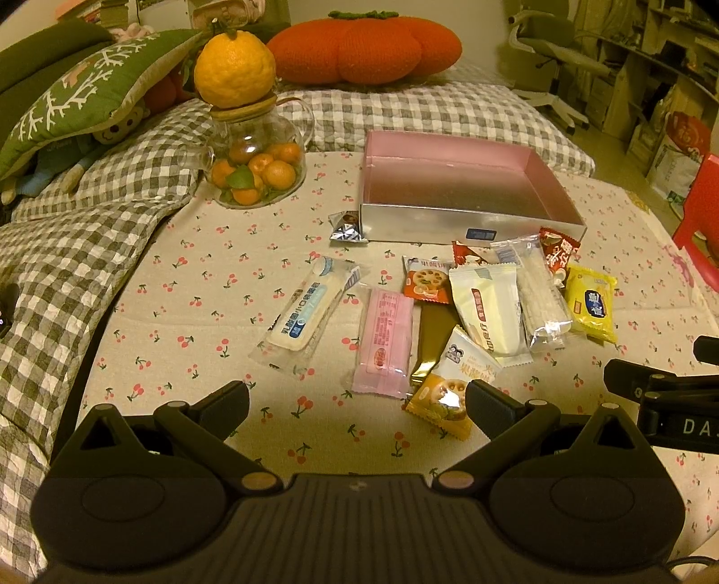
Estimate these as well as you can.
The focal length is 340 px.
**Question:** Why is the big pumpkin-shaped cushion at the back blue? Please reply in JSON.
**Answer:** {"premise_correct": false, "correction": "The pumpkin-shaped cushion is orange-red, not blue."}

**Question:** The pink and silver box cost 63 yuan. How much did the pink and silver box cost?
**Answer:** 63 yuan

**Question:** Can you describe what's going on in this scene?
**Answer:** A robot gripper reaches over a table covered with a cherry-print cloth, where a group of wrapped packets lies in front of an open pink and silver box. A glass pitcher holding small orange fruits stands nearby with a larger orange fruit on its lid. Behind the table are checkered fabric, cushions and a desk area with a chair.

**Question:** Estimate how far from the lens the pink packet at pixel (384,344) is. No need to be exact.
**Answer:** 9 inches

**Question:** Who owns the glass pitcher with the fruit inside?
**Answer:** The photo can't show who owns the pitcher.

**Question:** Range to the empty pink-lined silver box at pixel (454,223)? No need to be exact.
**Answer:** 12 inches

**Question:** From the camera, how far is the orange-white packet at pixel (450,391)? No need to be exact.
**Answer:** 9 inches

